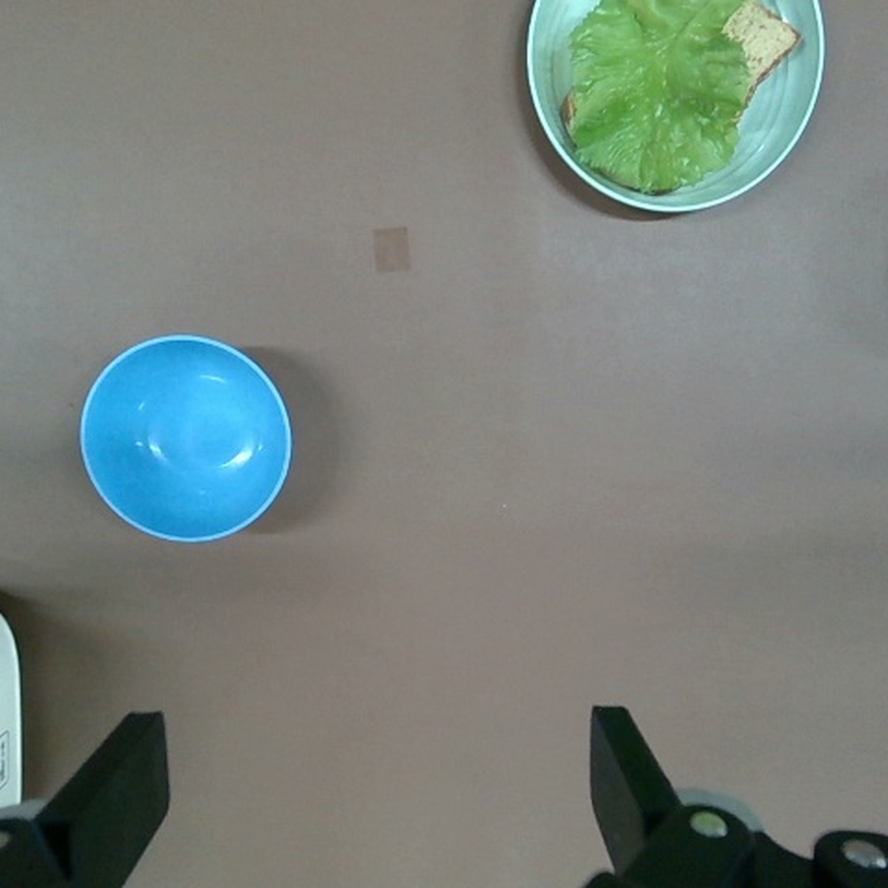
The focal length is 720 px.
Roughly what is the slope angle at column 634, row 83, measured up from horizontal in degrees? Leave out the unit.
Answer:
6
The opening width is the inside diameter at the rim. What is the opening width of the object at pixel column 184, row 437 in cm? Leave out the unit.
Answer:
12.5
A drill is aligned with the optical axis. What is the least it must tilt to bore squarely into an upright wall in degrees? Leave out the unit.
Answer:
81
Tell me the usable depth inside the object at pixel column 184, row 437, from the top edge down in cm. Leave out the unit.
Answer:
4.6
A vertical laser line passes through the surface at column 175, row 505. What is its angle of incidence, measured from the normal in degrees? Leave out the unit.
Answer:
58
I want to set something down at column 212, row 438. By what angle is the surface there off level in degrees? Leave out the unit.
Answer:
4
